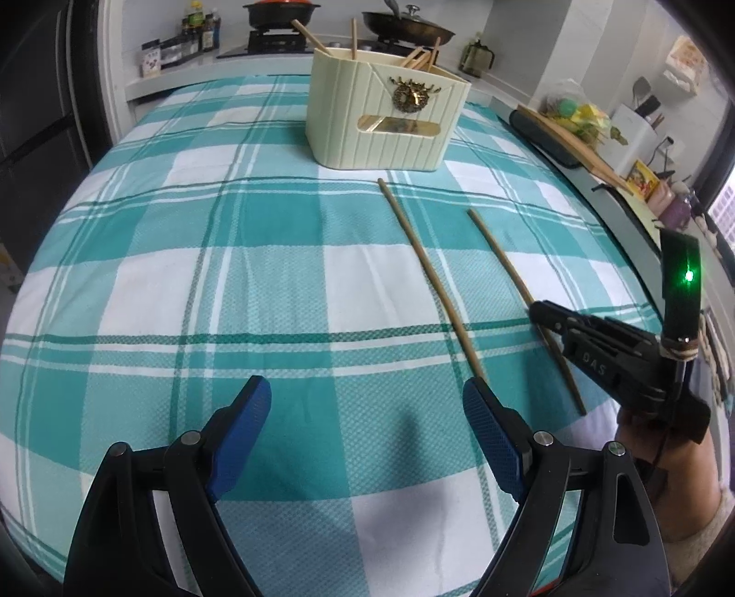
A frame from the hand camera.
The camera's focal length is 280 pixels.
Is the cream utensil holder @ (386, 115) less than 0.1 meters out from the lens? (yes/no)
No
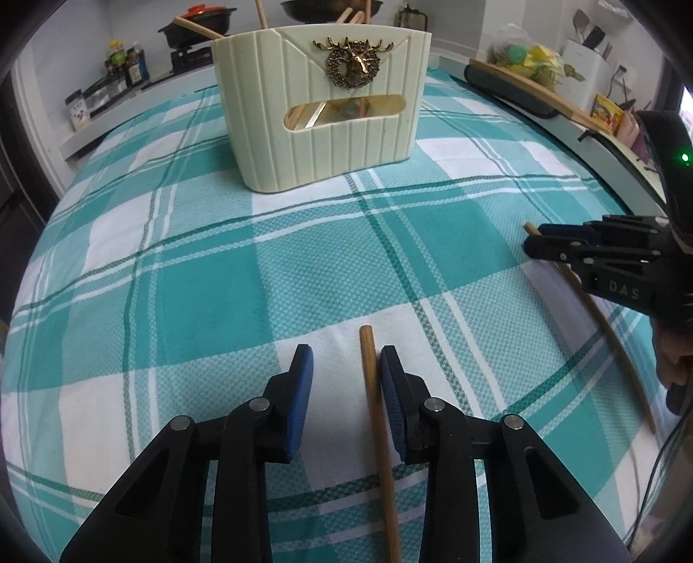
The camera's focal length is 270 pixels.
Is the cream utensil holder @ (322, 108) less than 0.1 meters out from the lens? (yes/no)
No
